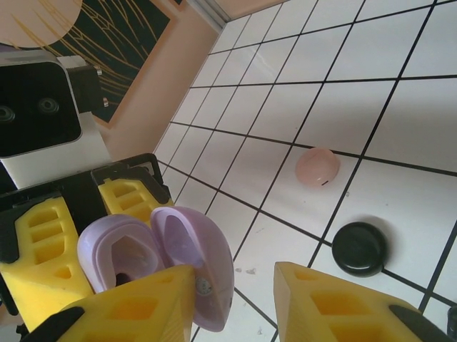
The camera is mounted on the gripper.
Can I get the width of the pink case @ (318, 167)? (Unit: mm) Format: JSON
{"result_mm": 45}
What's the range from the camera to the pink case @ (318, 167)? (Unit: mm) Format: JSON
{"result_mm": 313}
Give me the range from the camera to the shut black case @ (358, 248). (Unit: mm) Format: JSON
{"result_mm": 247}
